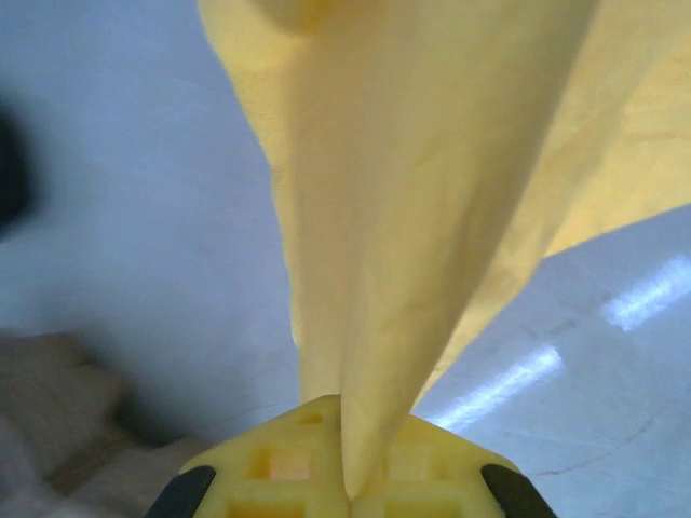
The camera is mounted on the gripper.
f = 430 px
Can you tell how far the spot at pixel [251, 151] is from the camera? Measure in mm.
about 204 millimetres
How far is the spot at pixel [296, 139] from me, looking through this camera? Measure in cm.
about 19.3 centimetres
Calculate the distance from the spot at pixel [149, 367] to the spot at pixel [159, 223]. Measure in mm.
about 96 millimetres
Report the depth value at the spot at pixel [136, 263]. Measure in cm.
about 24.6 centimetres
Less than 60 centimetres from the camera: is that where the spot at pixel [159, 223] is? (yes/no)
yes
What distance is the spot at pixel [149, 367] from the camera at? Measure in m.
about 0.266 metres
